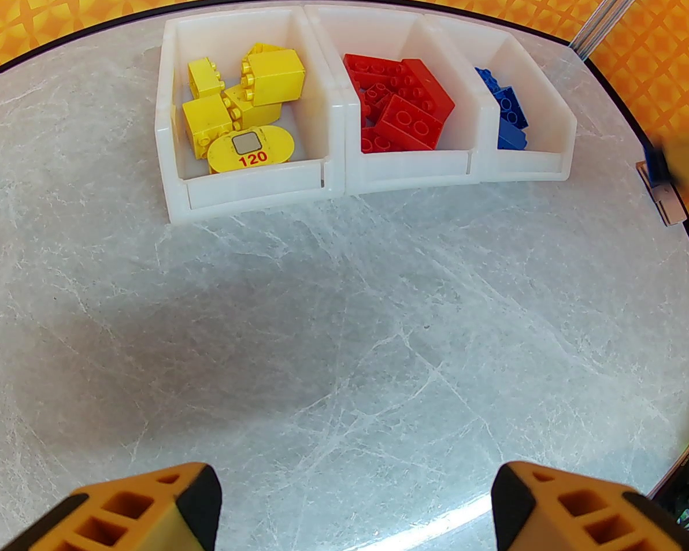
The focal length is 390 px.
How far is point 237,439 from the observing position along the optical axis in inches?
8.66

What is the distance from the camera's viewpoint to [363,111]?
0.301 metres

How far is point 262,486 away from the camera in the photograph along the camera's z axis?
8.33 inches

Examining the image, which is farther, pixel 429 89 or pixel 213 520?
pixel 429 89

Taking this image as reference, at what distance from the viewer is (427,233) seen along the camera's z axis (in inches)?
11.96

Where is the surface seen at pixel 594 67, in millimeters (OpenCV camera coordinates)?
(532, -451, 594)

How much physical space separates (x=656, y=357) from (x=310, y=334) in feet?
1.277

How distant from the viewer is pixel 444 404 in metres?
0.256

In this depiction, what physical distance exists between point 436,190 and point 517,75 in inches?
7.34

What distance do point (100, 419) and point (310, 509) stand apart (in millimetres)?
149

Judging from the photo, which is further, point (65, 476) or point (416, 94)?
point (416, 94)

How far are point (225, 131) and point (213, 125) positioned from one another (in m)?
0.010

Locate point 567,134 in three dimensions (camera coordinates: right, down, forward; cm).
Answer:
(21.7, -14.0, 31.2)

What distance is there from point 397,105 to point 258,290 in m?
0.180

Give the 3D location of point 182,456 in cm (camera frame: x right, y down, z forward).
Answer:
(-10.2, 11.3, 20.8)

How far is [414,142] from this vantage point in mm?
284

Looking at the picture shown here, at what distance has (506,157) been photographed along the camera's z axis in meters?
0.300

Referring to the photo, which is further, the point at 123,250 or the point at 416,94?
the point at 416,94

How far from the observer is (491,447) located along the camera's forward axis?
25.0cm

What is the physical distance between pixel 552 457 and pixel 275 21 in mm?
433

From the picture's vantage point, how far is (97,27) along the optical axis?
34.9 centimetres

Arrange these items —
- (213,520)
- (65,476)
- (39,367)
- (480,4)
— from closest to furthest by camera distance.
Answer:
(213,520), (65,476), (39,367), (480,4)

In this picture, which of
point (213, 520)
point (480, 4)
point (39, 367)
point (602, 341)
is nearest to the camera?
point (213, 520)
